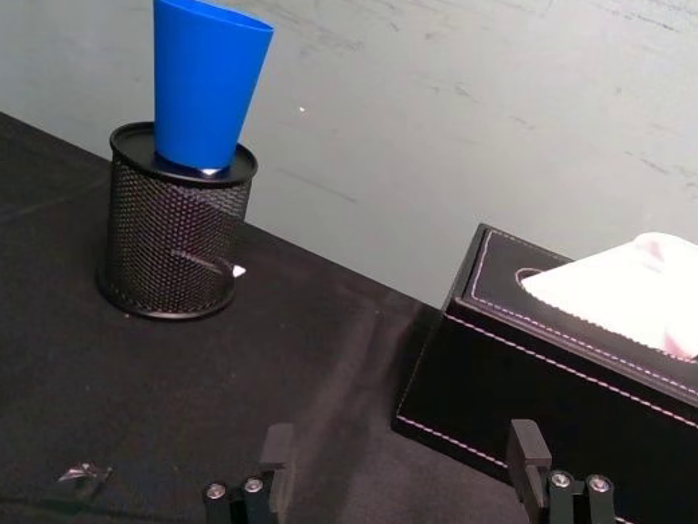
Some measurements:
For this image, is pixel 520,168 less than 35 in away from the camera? yep
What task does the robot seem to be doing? Possibly handling the blue cup
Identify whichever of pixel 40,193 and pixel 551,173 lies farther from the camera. Of pixel 40,193 and pixel 551,173, the more remote from the camera is pixel 551,173.
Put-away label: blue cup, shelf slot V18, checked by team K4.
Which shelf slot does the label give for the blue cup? The label gives shelf slot V18 for the blue cup.
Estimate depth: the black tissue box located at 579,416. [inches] The estimated depth of the black tissue box located at 579,416 from the camera is 10.4 in.
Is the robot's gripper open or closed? Open
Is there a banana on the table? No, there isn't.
